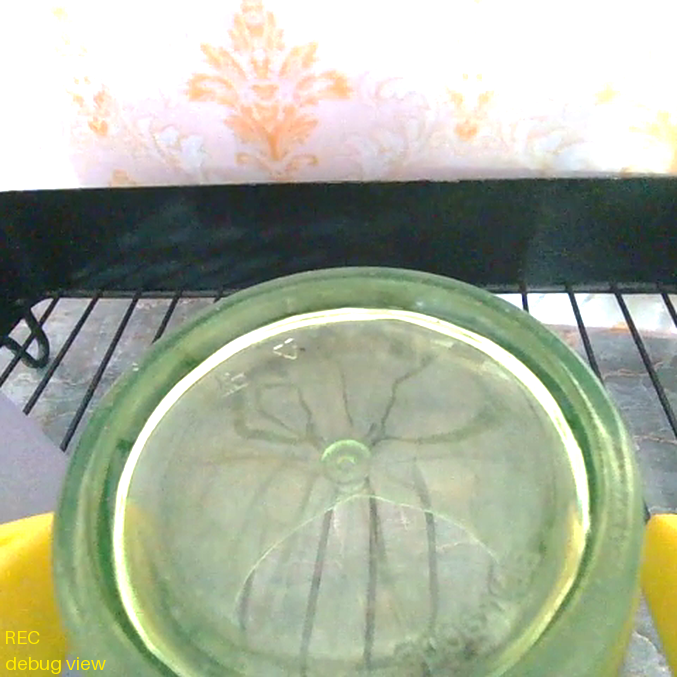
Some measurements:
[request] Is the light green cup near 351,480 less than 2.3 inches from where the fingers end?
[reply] yes
